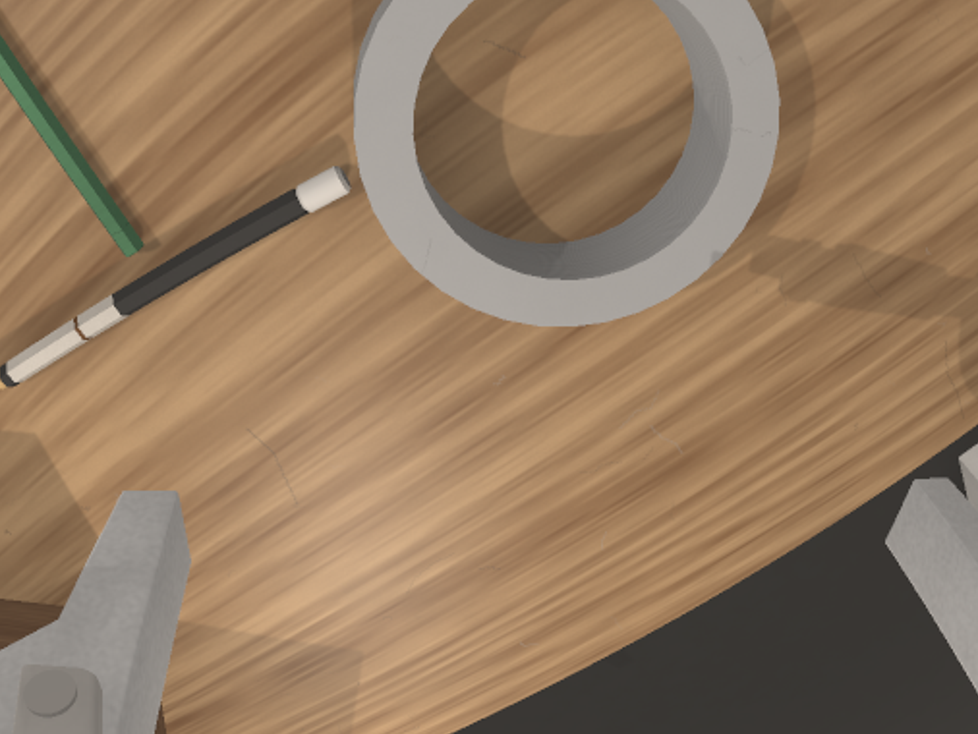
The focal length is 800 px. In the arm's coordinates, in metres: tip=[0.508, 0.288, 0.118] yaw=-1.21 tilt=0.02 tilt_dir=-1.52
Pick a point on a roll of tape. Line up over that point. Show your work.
Roll of tape: at (617, 254)
Spot straight below the gripper: (450, 174)
Offset right in the image: about 0.042 m
Offset up in the image: about -0.015 m
Image right, in the arm's axes = (cos(yaw), sin(yaw)) = (cos(-1.21), sin(-1.21)) = (0.353, -0.936)
Image up, in the arm's axes = (-sin(yaw), cos(yaw)) = (0.936, 0.353)
Move = offset right * image right + offset up * image up = 0.042 * (0.353, -0.936) + (-0.015) * (0.936, 0.353) = (0.001, -0.045) m
New position = tip + move = (0.508, 0.288) + (0.001, -0.045) = (0.509, 0.243) m
Length of the move = sqrt(0.001^2 + (-0.045)^2) = 0.045 m
Lined up before the move (within 0.02 m)? 0.045 >= 0.02, so no
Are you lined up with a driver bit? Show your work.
Driver bit: at (51, 130)
Spot straight below the gripper: (450, 174)
Offset right in the image: about -0.100 m
Offset up in the image: about 0.018 m
Image right, in the arm's axes = (cos(yaw), sin(yaw)) = (cos(-1.21), sin(-1.21)) = (0.353, -0.936)
Image up, in the arm's axes = (-sin(yaw), cos(yaw)) = (0.936, 0.353)
Move = offset right * image right + offset up * image up = -0.100 * (0.353, -0.936) + 0.018 * (0.936, 0.353) = (-0.018, 0.100) m
New position = tip + move = (0.508, 0.288) + (-0.018, 0.100) = (0.490, 0.388) m
Length of the move = sqrt((-0.018)^2 + 0.100^2) = 0.102 m
Lined up (within 0.02 m)? 0.102 >= 0.02, so no
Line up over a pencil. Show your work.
Pencil: at (174, 275)
Spot straight below the gripper: (450, 174)
Offset right in the image: about -0.072 m
Offset up in the image: about -0.024 m
Image right, in the arm's axes = (cos(yaw), sin(yaw)) = (cos(-1.21), sin(-1.21)) = (0.353, -0.936)
Image up, in the arm's axes = (-sin(yaw), cos(yaw)) = (0.936, 0.353)
Move = offset right * image right + offset up * image up = -0.072 * (0.353, -0.936) + (-0.024) * (0.936, 0.353) = (-0.048, 0.059) m
New position = tip + move = (0.508, 0.288) + (-0.048, 0.059) = (0.460, 0.347) m
Length of the move = sqrt((-0.048)^2 + 0.059^2) = 0.076 m
Lined up before the move (within 0.02 m)? 0.076 >= 0.02, so no
